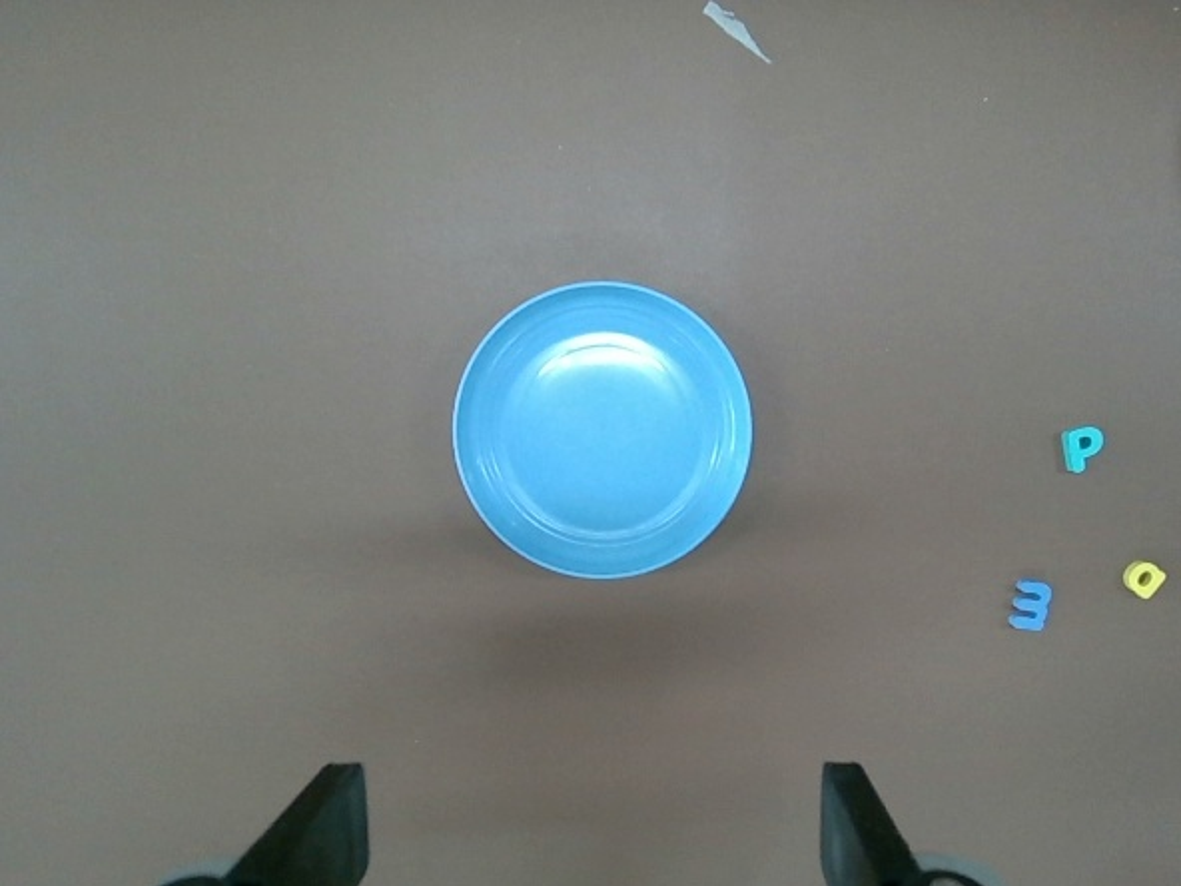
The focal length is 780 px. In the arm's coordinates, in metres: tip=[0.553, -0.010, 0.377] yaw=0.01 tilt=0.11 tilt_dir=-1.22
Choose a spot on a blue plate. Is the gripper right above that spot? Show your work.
Blue plate: at (605, 432)
Where the gripper would land: (609, 474)
Offset right in the picture: about -0.002 m
Offset up in the picture: about 0.029 m
Picture right, in the arm's axes = (cos(yaw), sin(yaw)) = (cos(0.01), sin(0.01)) = (1.000, 0.010)
Picture up, in the arm's axes = (-sin(yaw), cos(yaw)) = (-0.010, 1.000)
Move = offset right * picture right + offset up * picture up = -0.002 * (1.000, 0.010) + 0.029 * (-0.010, 1.000) = (-0.002, 0.029) m
Goal = tip + move = (0.553, -0.010) + (-0.002, 0.029) = (0.551, 0.019) m
Distance to move = sqrt((-0.002)^2 + 0.029^2) = 0.029 m
Lined up (within 0.02 m)? 0.029 >= 0.02, so no
